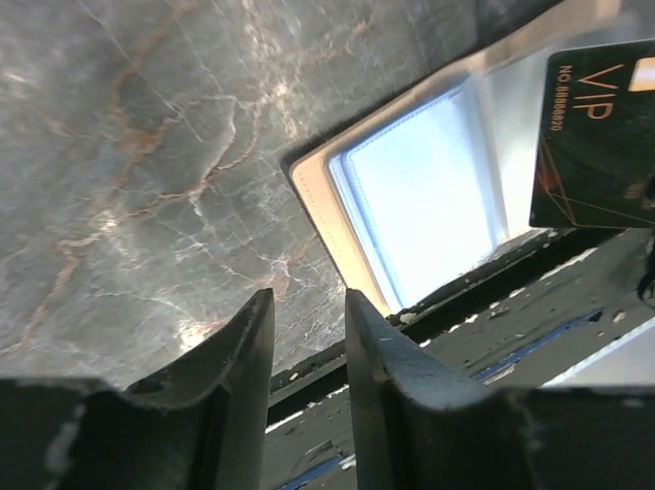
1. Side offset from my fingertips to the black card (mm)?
right: 99
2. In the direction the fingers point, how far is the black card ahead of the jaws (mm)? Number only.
33
